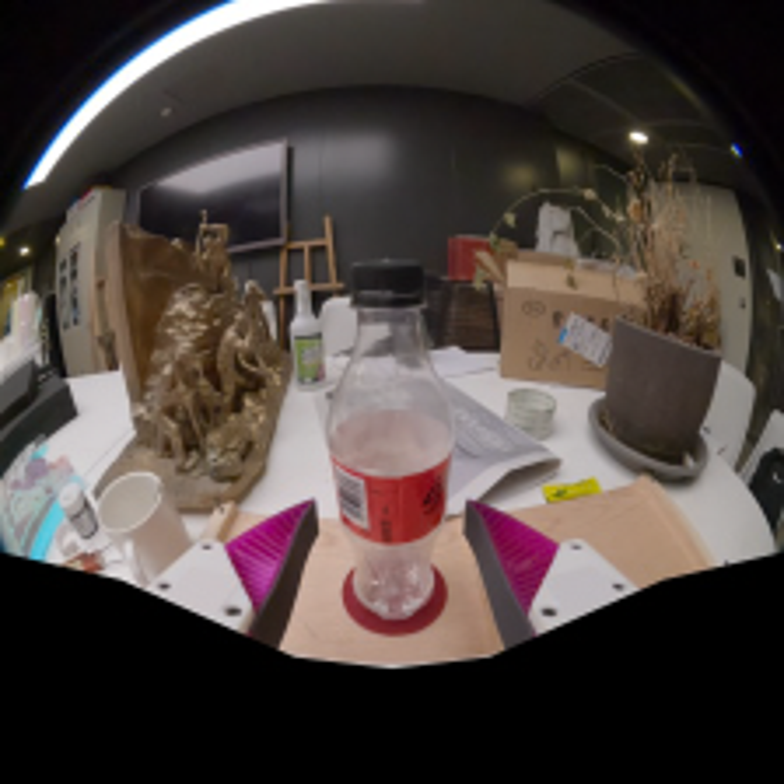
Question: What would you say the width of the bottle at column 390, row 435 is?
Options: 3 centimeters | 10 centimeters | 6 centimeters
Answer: 6 centimeters

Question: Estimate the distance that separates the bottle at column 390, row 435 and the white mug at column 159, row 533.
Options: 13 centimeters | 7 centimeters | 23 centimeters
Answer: 23 centimeters

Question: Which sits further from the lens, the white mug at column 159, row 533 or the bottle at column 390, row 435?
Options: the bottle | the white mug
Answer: the white mug

